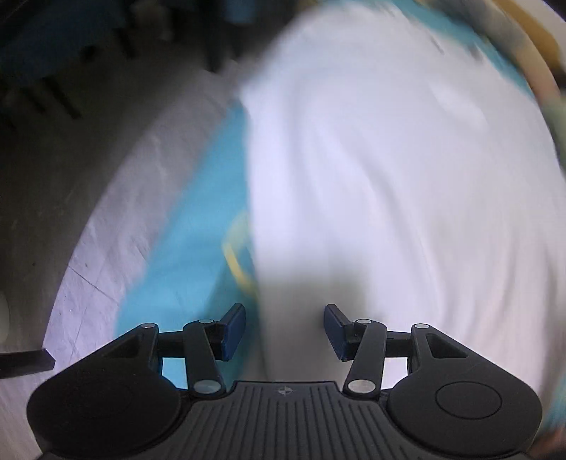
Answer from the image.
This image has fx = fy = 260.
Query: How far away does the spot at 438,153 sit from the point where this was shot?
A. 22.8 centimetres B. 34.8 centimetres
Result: A.
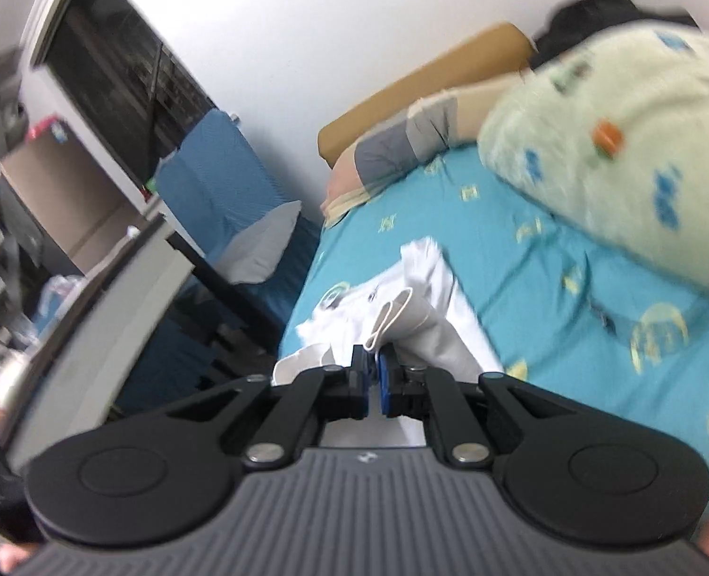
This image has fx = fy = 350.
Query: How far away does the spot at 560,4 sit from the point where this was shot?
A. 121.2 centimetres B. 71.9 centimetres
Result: B.
